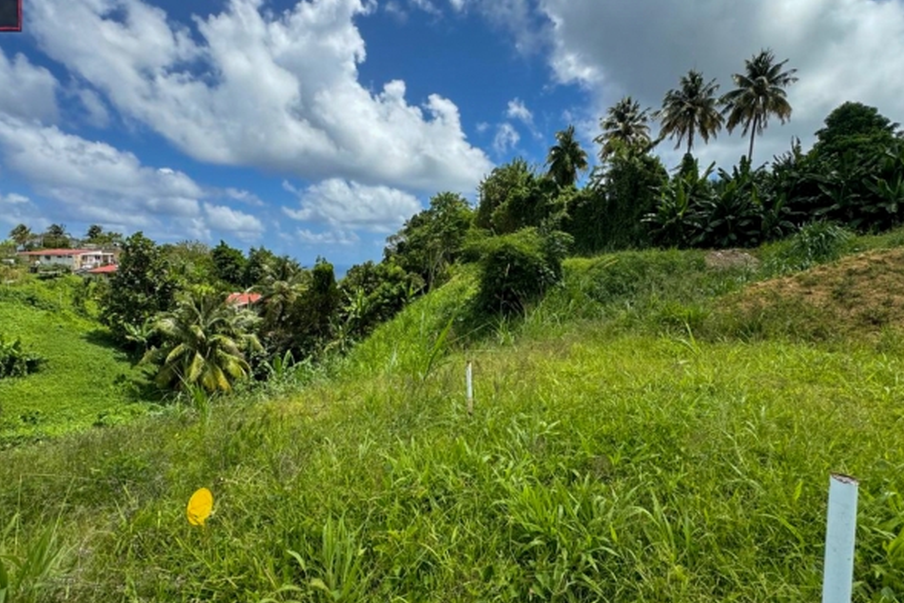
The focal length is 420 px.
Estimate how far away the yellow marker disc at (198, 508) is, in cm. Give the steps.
Endpoints: (200, 488), (200, 525)
Actual size ≈ 16.9 cm
Apparent size = 525 - 488 = 37 px
Distance = focal length · actual size / apparent size = 420 · 16.9 / 37 = 191.8 cm
